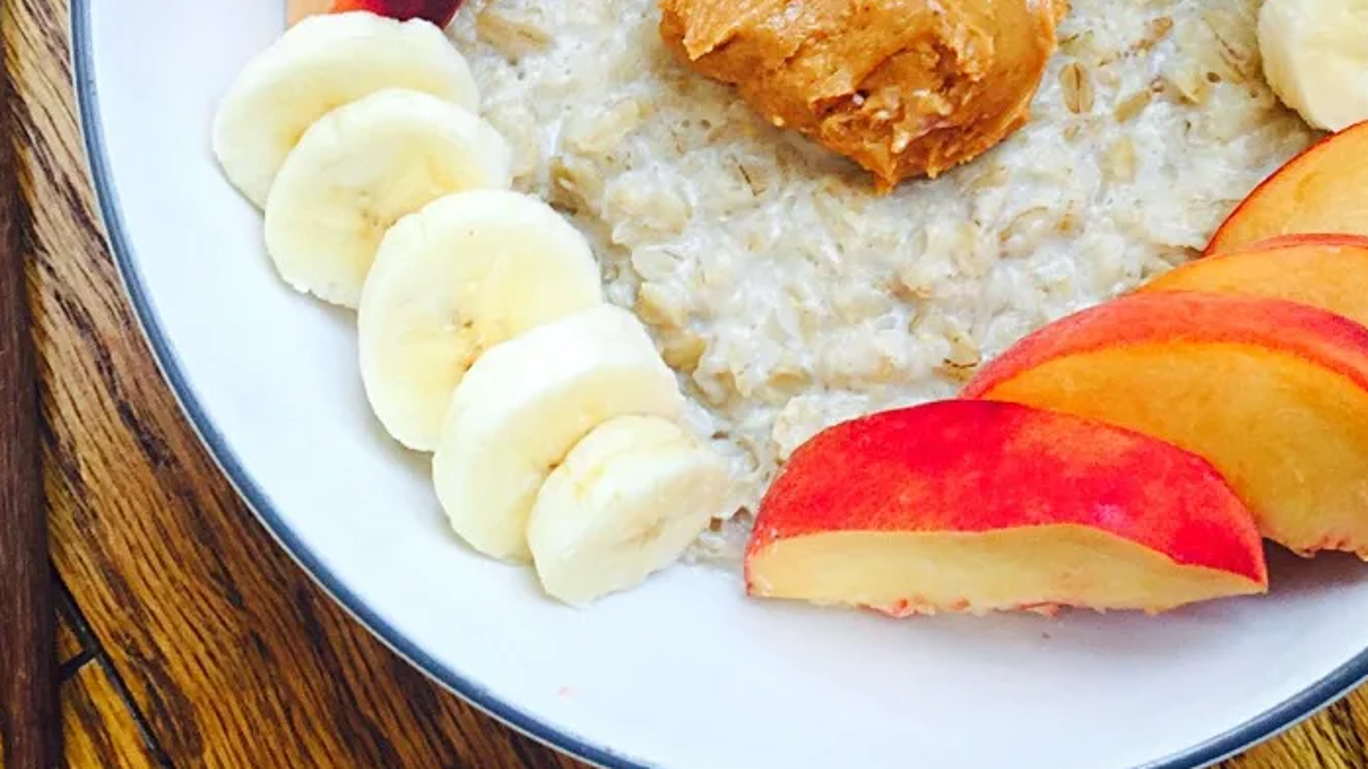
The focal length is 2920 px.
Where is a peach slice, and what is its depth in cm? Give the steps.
Position in the image: (998, 516)
Opposite edges: (758, 512), (1253, 524)
Size in the image = √((1253 − 758)² + (524 − 512)²) = 495 px
True size ≈ 5.3 cm
Distance = focal length × true size / size in the image = 2920 × 5.3 / 495 = 31.3 cm
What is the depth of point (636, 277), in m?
0.342
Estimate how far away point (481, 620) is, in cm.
32.5
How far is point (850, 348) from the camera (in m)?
0.339
